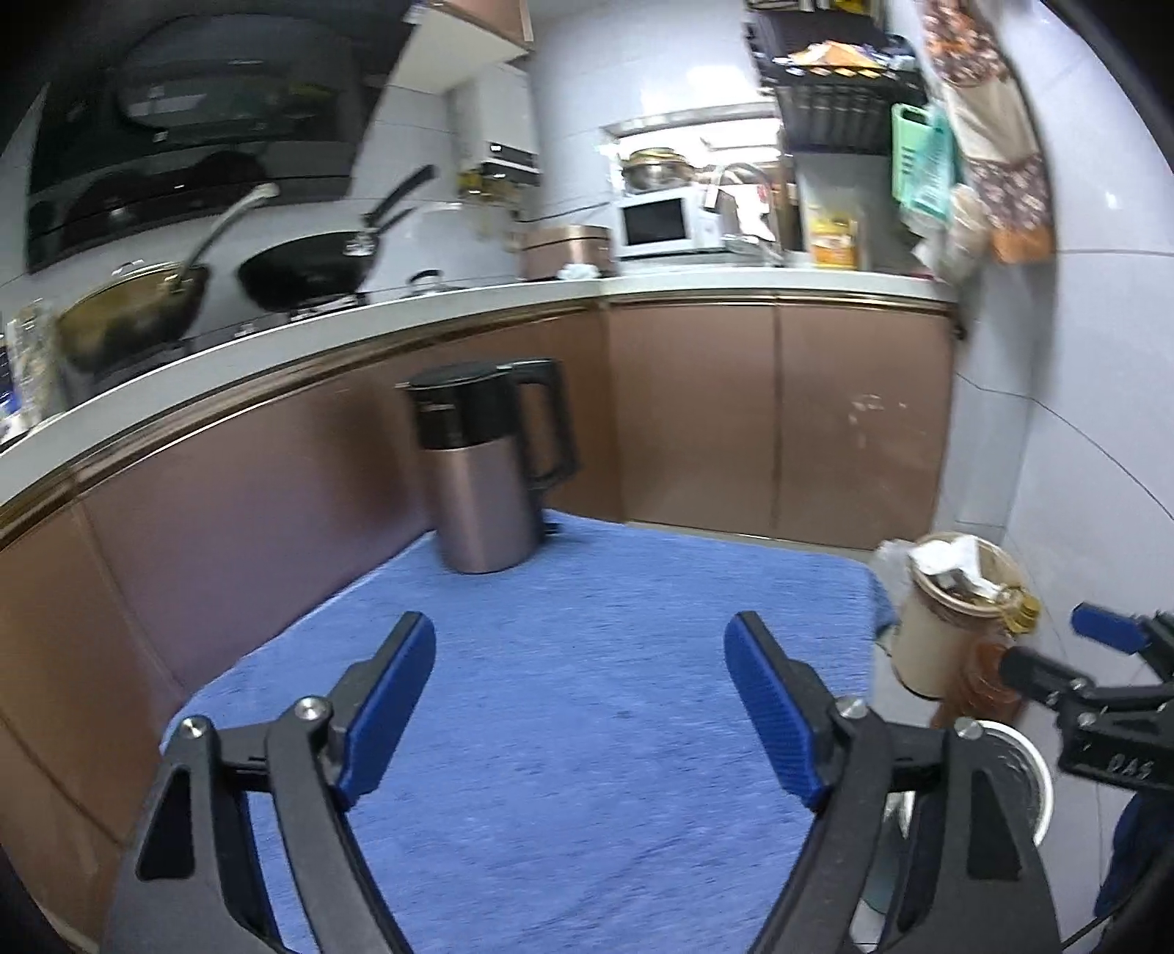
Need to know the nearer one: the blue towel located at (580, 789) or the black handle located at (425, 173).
The blue towel.
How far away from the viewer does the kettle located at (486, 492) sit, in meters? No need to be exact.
It's roughly 0.52 meters from the lens.
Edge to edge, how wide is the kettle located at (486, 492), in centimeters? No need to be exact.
Close to 18 centimeters.
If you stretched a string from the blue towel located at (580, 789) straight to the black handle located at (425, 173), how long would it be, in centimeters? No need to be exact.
Straight line: 82 centimeters.
